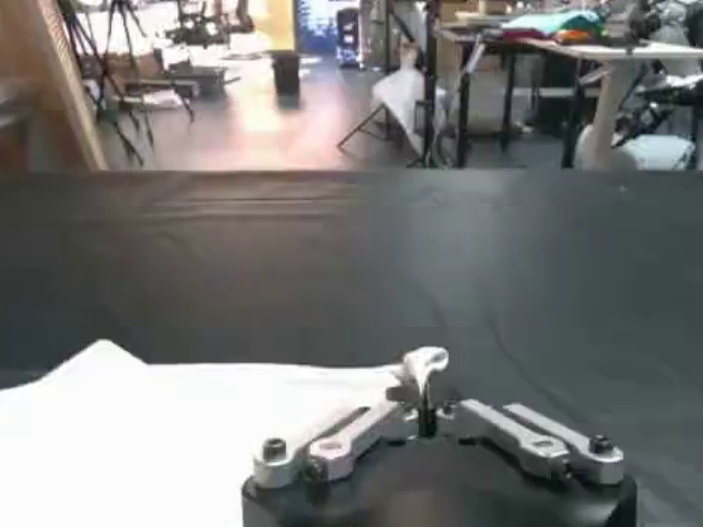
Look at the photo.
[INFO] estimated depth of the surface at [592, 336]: 0.25 m
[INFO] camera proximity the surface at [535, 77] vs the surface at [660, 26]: the surface at [660, 26]
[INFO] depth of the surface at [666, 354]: 0.23 m
